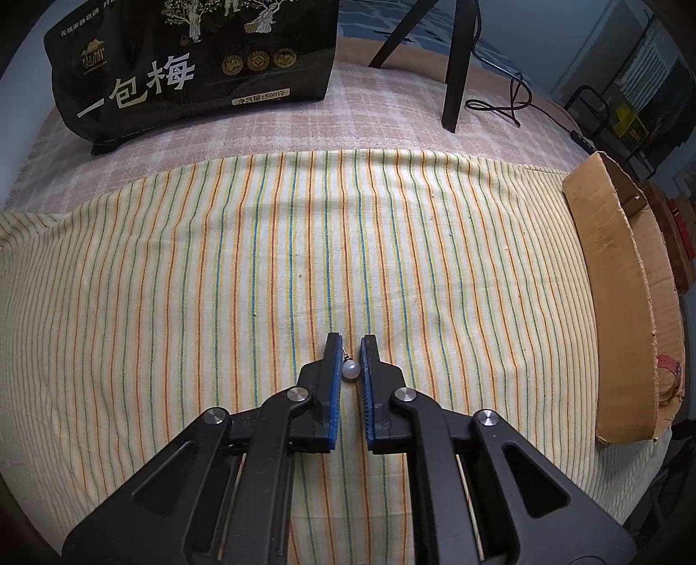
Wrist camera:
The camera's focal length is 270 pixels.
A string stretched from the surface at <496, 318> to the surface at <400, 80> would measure 26 cm.
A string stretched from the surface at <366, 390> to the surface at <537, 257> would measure 16 cm.
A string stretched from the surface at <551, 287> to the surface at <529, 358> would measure 6 cm.
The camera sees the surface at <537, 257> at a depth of 16 cm.
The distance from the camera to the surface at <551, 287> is 15 cm.
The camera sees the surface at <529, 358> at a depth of 13 cm.
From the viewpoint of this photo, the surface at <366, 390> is 9 cm away.
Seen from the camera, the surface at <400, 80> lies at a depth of 23 cm.
